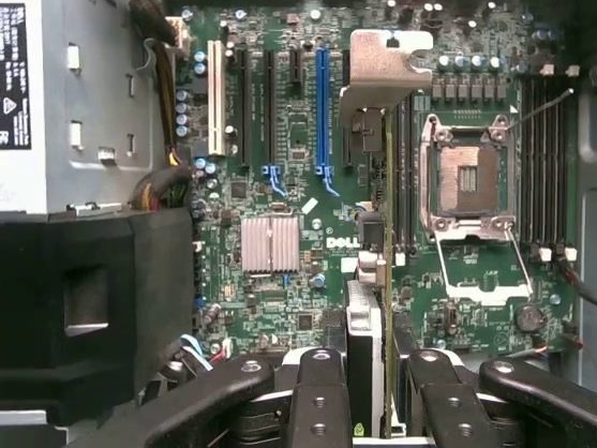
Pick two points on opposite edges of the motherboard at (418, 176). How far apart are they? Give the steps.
True span ~ 30.5 cm
Edge pixels: (194, 183), (574, 172)
Span in the image = sqrt((574 - 194)**2 + (183 - 172)**2) = 380 px
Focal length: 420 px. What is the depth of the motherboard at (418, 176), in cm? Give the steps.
Distance = focal length * true span / span in the image = 420 * 30.5 / 380 = 33.7 cm
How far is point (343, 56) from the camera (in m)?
0.331
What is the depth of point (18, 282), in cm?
18.6
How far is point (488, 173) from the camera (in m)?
0.337
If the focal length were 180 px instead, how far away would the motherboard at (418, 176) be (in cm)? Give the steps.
Distance = focal length * true span / span in the image = 180 * 30.5 / 380 = 14.4 cm
